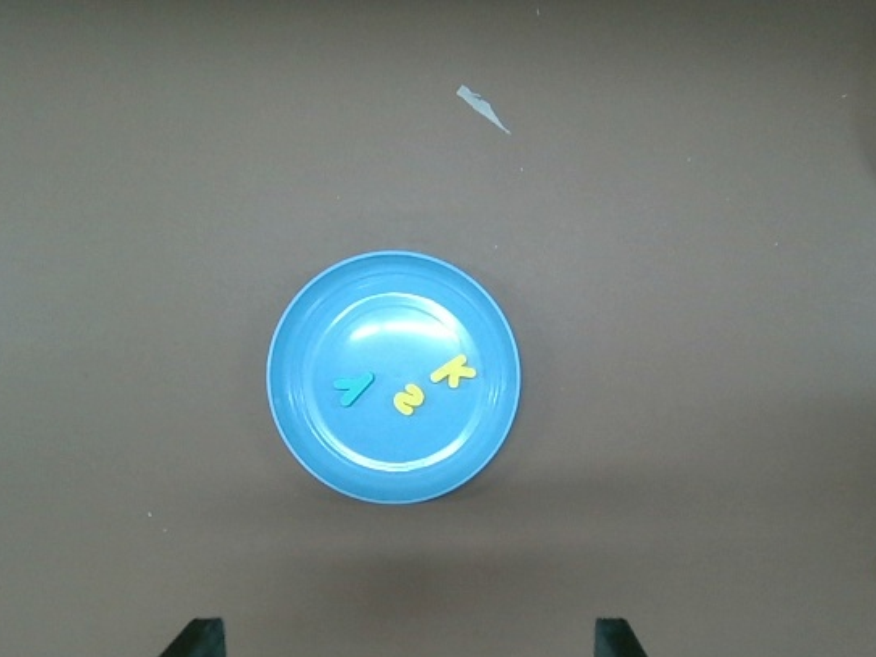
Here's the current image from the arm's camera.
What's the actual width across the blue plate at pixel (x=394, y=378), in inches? 7.7 inches
